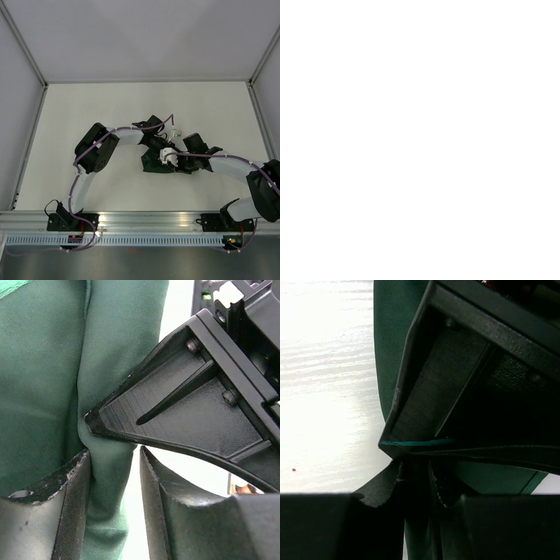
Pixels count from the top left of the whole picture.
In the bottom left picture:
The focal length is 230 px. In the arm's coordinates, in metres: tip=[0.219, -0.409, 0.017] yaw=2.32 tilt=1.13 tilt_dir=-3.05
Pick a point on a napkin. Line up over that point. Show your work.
Napkin: pixel (0, 397)
Spot straight below the gripper: (112, 449)
Error right in the picture: about -0.066 m
Error up in the picture: about 0.034 m
Picture right, in the arm's axes = (cos(yaw), sin(yaw)) = (cos(2.32), sin(2.32)) = (-0.681, 0.732)
Picture up, in the arm's axes = (-sin(yaw), cos(yaw)) = (-0.732, -0.681)
Move = error right * picture right + error up * picture up = -0.066 * (-0.681, 0.732) + 0.034 * (-0.732, -0.681) = (0.020, -0.071) m
Goal = tip + move = (0.219, -0.409) + (0.020, -0.071) = (0.239, -0.480) m
Distance to move = sqrt(0.020^2 + (-0.071)^2) = 0.074 m
Lined up already (within 0.02 m)? 0.074 >= 0.02, so no
